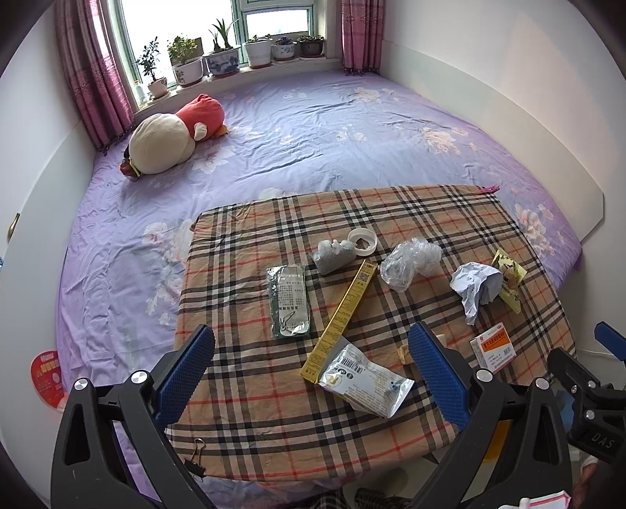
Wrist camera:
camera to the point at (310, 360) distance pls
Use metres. 0.218
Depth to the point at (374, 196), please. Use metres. 0.376
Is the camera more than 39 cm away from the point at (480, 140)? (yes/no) Yes
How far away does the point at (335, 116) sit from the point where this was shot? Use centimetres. 104.8
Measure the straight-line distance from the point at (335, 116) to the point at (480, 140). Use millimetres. 772
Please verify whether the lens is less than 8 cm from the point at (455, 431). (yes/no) No
